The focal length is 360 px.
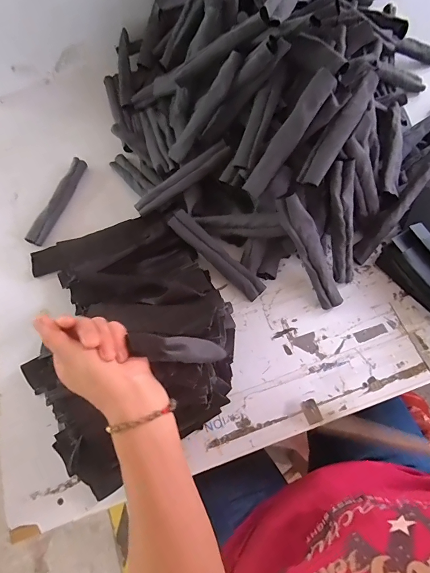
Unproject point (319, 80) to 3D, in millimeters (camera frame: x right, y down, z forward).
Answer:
(137, -271, 469)

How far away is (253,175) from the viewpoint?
534 mm

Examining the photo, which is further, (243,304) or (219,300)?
(243,304)

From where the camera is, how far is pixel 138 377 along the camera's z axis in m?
0.350

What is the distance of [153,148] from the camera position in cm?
65.7

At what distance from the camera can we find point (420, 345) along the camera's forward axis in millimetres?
543

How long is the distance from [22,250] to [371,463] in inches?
26.05

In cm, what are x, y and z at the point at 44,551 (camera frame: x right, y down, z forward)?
(-52.8, 82.3, 110.9)

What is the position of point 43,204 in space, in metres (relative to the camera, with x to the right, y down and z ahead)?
(-0.327, -0.157, 0.682)

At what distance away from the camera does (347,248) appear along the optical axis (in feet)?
1.859

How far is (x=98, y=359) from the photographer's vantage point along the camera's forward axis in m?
0.346

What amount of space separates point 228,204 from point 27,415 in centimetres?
45.2

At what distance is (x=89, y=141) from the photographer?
2.391 ft

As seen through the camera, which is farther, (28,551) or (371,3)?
(28,551)

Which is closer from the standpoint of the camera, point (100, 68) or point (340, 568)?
point (340, 568)

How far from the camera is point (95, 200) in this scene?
67.5 cm

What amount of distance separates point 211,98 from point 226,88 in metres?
0.028

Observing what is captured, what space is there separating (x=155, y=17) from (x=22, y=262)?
21.86 inches

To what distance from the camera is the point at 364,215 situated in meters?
0.585

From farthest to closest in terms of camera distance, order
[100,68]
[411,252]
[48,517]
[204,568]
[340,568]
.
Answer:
[100,68] → [411,252] → [48,517] → [204,568] → [340,568]

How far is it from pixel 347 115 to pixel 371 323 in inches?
12.16

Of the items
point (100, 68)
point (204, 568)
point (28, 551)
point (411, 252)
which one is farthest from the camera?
point (28, 551)

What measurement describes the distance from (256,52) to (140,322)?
0.414 m
